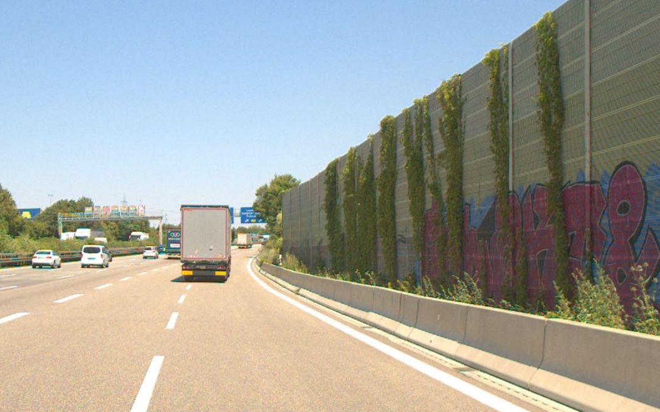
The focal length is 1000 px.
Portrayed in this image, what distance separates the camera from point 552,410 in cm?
1052

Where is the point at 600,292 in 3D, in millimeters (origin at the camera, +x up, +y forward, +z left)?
(-1035, 12702, -3331)

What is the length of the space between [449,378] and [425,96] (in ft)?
49.1

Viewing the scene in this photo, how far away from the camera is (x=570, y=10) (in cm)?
1703

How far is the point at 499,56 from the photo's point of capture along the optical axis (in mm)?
20943

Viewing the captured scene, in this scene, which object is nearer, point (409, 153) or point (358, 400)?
point (358, 400)

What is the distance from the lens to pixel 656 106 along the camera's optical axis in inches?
546

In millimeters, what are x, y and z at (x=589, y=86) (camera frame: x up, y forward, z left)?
(1752, 16107, -4006)

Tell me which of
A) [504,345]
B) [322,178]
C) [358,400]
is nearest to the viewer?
[358,400]

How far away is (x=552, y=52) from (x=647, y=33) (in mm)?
3528

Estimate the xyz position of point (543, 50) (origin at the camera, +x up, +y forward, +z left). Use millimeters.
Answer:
(2597, 18217, -3727)

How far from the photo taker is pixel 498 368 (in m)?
13.5

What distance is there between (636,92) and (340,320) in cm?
1156

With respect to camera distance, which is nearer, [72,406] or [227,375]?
[72,406]

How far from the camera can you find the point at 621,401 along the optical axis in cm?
980

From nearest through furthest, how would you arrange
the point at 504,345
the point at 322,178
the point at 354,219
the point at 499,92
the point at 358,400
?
1. the point at 358,400
2. the point at 504,345
3. the point at 499,92
4. the point at 354,219
5. the point at 322,178

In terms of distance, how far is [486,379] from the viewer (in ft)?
42.8

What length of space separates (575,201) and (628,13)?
3.18 metres

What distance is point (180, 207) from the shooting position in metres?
52.2

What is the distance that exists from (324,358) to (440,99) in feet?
38.6

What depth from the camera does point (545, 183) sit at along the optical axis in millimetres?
17739

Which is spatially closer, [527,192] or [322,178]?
[527,192]

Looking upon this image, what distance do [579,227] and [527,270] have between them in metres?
2.75
